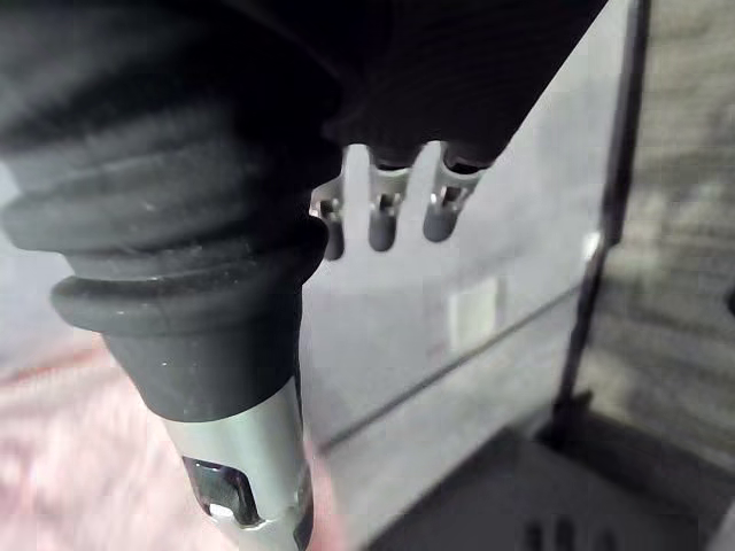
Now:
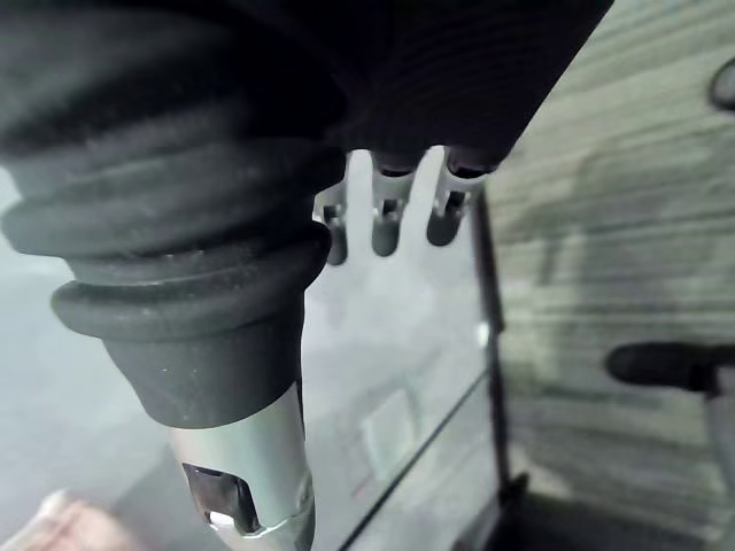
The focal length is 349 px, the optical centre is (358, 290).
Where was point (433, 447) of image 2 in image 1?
[508, 339]
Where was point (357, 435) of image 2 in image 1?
[443, 306]
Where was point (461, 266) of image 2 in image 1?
[586, 160]
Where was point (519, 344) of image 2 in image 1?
[631, 262]
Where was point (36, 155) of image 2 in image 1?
on the gripper
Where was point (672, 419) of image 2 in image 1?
out of view
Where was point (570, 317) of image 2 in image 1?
[706, 238]
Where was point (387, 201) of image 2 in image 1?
on the gripper
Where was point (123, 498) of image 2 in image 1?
hidden
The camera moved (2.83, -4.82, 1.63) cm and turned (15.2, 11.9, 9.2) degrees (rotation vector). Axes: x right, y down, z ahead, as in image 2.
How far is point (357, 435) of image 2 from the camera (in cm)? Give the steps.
Match in image 1: (443, 306)
Lens distortion: small
Without the rotation = (443, 306) rotated by (-15.2, -11.9, -9.2) degrees = (380, 392)
Disparity in y = 392 - 435 = -43 px
Pixels from centre = 392 - 290 = 102 px
Depth = (focal length * move down - pixels from centre * move ahead) / disparity = (349 * (-4.82) - 102 * 1.63) / (-43) = (-1682.18 - 166.26) / (-43) = -1848.44 / (-43) = 43.0 cm
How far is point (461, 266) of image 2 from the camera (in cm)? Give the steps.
Match in image 1: (586, 160)
Lens distortion: small
Without the rotation = (586, 160) rotated by (-15.2, -11.9, -9.2) degrees = (471, 242)
Disparity in y = 242 - 266 = -24 px
Pixels from centre = 242 - 290 = -48 px
Depth = (focal length * move down - pixels from centre * move ahead) / disparity = (349 * (-4.82) - (-48) * 1.63) / (-24) = (-1682.18 - (-78.24)) / (-24) = -1603.94 / (-24) = 66.8 cm
